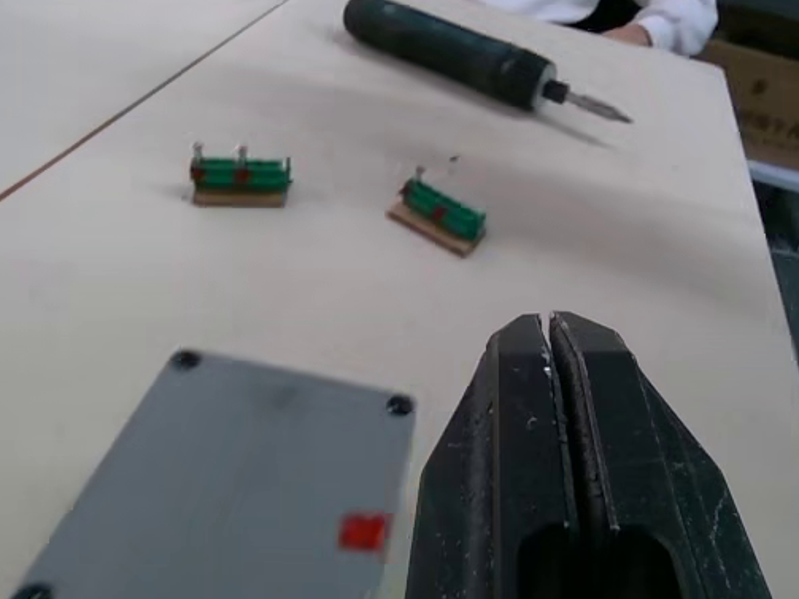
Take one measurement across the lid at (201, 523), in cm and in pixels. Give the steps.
Actual size ≈ 7.1 cm
Endpoints: (78, 498), (383, 562)
Size in the image = √((383 - 78)² + (562 - 498)²) = 312 px
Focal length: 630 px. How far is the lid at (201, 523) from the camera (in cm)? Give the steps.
Distance from the camera = focal length · actual size / size in the image = 630 · 7.1 / 312 = 14.3 cm
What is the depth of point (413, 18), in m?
0.460
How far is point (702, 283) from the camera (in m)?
0.344
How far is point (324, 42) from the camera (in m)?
0.474
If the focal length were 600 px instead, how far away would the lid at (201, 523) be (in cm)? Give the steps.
Distance from the camera = focal length · actual size / size in the image = 600 · 7.1 / 312 = 13.7 cm
